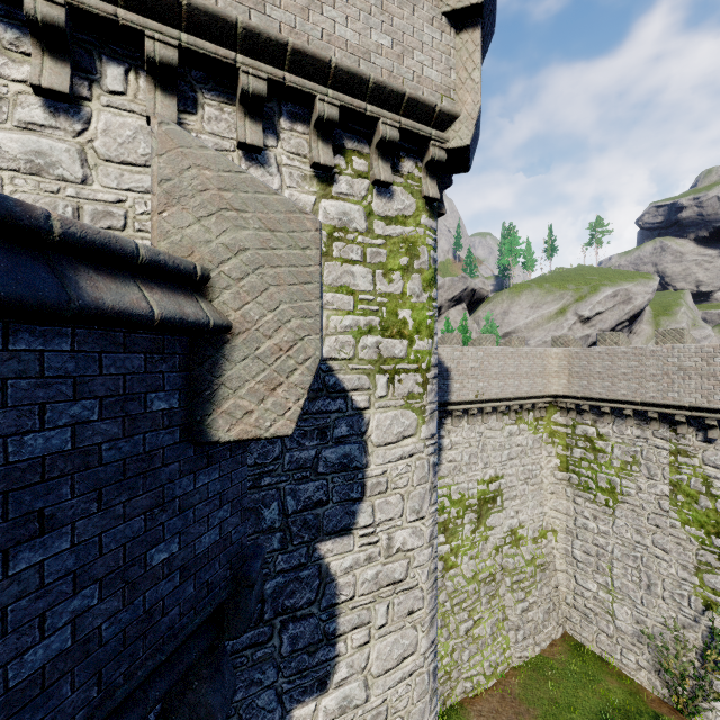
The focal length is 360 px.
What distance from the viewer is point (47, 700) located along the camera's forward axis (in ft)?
5.50

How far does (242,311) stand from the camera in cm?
269

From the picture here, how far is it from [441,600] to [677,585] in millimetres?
10251

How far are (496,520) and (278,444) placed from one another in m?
17.6

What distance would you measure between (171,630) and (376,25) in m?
7.37

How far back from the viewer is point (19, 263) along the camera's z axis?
4.84 ft

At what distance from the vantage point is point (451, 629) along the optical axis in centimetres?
1644

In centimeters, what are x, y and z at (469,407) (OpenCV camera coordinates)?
(524, 228, 1720)

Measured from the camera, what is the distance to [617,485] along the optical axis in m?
17.9

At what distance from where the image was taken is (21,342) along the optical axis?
62.2 inches

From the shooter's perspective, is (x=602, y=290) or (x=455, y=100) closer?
(x=455, y=100)

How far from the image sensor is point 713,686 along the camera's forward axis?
48.2 feet

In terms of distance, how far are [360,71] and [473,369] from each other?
46.2 ft

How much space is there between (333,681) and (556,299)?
61.4 m

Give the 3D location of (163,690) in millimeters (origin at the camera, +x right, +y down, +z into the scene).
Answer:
(-1329, 2236, 2438)

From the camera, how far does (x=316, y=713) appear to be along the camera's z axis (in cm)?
519

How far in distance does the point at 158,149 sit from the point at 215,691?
14.1 ft

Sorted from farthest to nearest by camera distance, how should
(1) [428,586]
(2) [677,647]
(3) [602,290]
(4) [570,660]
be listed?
(3) [602,290] → (4) [570,660] → (2) [677,647] → (1) [428,586]

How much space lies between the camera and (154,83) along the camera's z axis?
4.14 meters

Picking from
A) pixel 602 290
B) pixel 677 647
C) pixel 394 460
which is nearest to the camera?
pixel 394 460

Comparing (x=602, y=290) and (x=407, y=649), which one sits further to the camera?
(x=602, y=290)

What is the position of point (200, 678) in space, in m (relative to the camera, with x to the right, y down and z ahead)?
(-1.32, 2.64, 2.98)

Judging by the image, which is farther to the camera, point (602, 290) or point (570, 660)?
point (602, 290)
